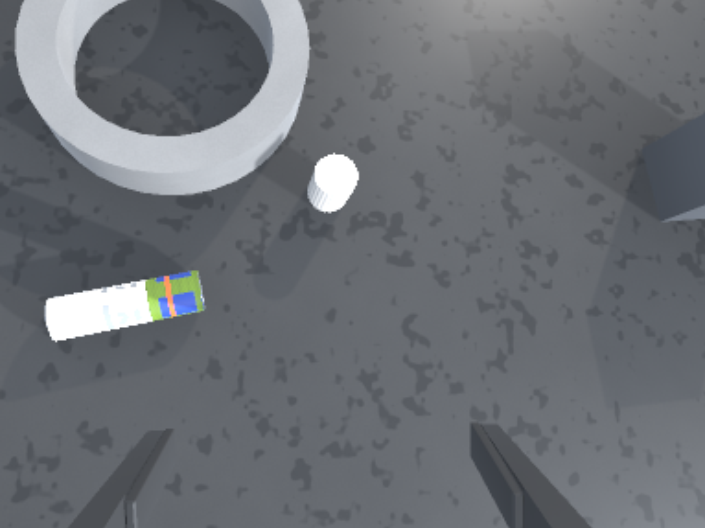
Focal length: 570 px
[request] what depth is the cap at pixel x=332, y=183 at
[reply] approx. 7.9 in
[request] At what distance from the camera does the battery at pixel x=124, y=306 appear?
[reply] approx. 7.3 in
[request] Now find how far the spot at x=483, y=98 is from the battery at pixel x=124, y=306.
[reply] approx. 6.6 in
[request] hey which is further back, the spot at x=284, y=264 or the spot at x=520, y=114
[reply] the spot at x=520, y=114
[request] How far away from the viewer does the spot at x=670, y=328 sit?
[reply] approx. 9.5 in
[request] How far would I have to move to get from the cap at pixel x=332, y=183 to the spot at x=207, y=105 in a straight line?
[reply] approx. 2.5 in
